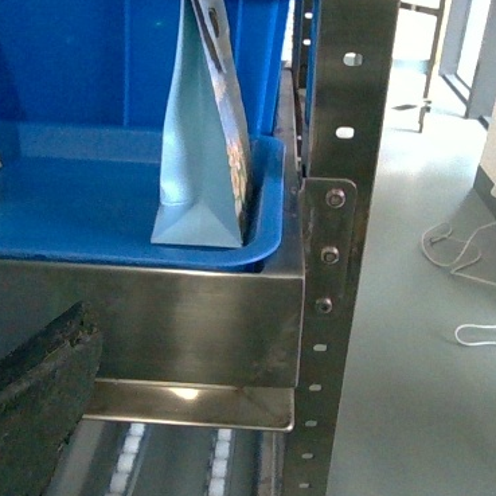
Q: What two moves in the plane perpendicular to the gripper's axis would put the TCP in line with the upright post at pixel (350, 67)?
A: 3.5 cm to the right, 2.9 cm down
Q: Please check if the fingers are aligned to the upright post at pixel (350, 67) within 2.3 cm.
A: no
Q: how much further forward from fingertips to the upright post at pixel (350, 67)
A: 26.7 cm
